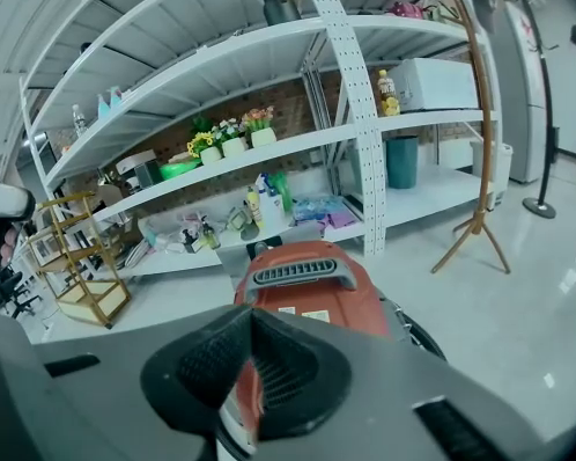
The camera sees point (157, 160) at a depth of 1.141 m.
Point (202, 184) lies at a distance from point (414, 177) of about 1.496 m.
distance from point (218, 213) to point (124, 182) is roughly 0.761 m
